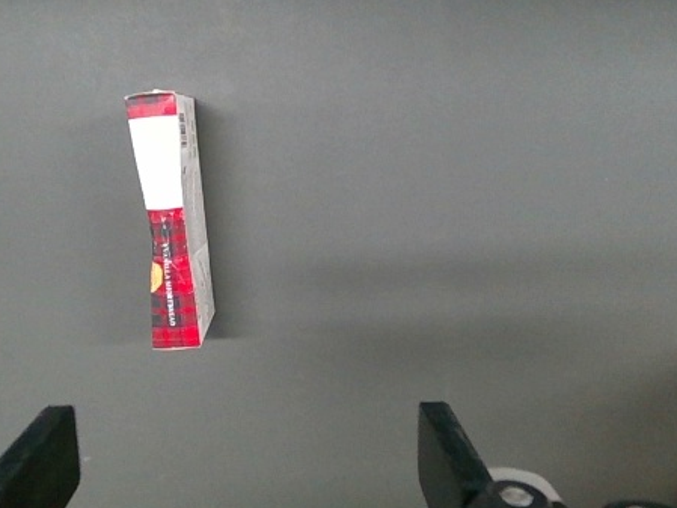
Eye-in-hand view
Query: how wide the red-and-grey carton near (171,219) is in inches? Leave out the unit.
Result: 1.9
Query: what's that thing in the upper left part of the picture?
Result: a shortbread box
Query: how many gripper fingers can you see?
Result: two
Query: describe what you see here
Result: A long, narrow box with a red plaid pattern and a blank white section sits on a plain grey surface, toward the left. Two dark gripper fingers poke in from the bottom of the view. The rest of the surface is empty apart from some soft shadows.
